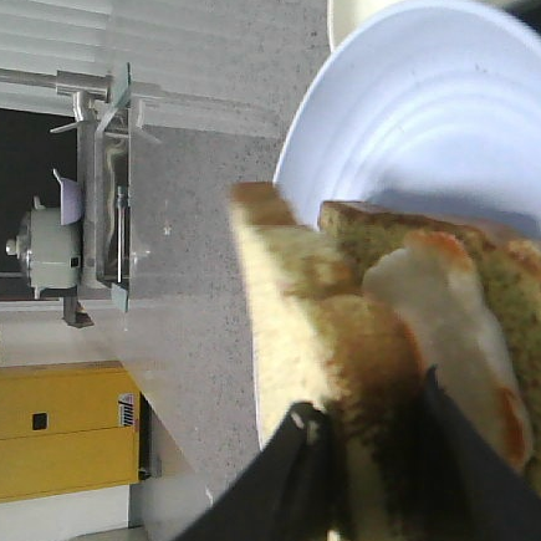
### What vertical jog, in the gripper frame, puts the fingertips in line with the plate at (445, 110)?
2 in up

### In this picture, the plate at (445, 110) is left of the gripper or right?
right

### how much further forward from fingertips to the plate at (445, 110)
4 in

